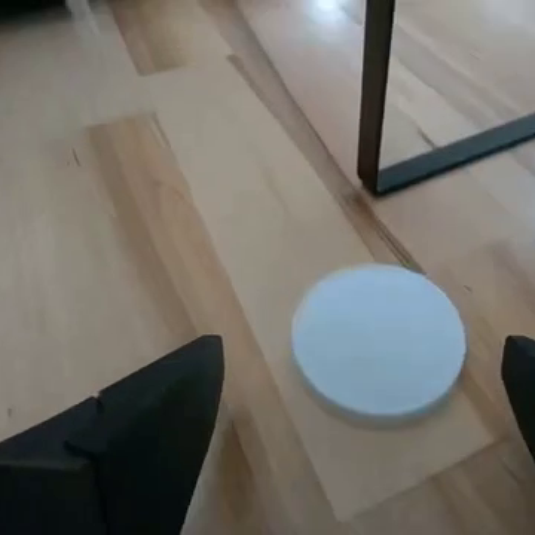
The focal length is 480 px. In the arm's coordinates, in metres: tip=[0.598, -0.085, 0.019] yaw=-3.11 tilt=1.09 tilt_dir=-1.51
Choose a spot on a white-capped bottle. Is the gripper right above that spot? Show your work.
White-capped bottle: pixel (381, 341)
Going straight down, the gripper lands at: (369, 383)
Gap right in the picture ≈ 0.003 m
Gap up in the picture ≈ 0.012 m
Picture right, in the arm's axes = (cos(yaw), sin(yaw)) = (cos(-3.11), sin(-3.11)) = (-1.000, -0.032)
Picture up, in the arm's axes = (-sin(yaw), cos(yaw)) = (0.032, -1.000)
Move = gap right × picture right + gap up × picture up = 0.003 × (-1.000, -0.032) + 0.012 × (0.032, -1.000) = (-0.003, -0.012) m
Target = tip + move = (0.598, -0.085) + (-0.003, -0.012) = (0.595, -0.097) m
Length of the move = √((-0.003)² + (-0.012)²) = 0.012 m
Lined up (within 0.02 m)? 0.012 < 0.02, so yes
